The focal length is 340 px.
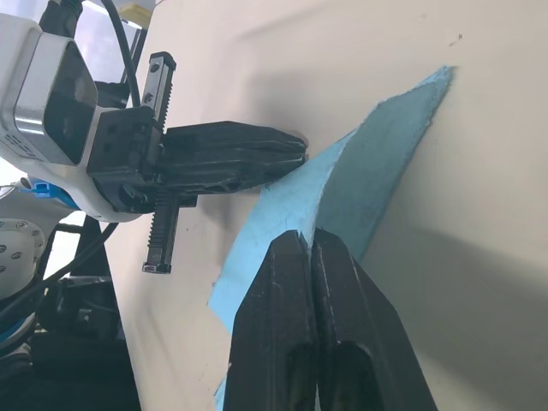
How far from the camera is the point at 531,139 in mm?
85

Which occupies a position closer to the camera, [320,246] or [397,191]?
[320,246]

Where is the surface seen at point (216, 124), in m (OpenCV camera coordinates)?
(-0.028, -0.039, 0.165)

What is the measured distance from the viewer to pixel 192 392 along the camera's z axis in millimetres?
190

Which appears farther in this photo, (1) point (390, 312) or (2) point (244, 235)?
(2) point (244, 235)

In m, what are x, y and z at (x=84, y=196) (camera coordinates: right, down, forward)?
(-0.093, -0.003, 0.162)

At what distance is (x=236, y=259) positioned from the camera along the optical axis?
0.586 ft

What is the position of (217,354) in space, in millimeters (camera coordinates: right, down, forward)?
(-31, 82, 182)

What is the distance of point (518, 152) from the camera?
0.09m

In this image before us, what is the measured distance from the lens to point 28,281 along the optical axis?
0.26 metres

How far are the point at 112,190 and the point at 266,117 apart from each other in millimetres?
93

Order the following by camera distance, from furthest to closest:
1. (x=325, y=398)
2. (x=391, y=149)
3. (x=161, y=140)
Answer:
(x=161, y=140), (x=391, y=149), (x=325, y=398)

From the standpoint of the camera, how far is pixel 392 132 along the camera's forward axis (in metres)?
0.11

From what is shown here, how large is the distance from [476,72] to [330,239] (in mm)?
69

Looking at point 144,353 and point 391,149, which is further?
point 144,353

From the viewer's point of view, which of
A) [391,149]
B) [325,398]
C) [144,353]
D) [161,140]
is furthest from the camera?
[144,353]

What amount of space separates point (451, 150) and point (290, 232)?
5.6cm

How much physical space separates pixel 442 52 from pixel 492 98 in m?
0.03

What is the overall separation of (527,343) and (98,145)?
17.1 centimetres

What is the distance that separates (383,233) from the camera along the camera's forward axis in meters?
0.11

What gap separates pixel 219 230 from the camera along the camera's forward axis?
0.21m

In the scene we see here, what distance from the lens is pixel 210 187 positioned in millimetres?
168

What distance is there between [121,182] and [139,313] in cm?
18.1
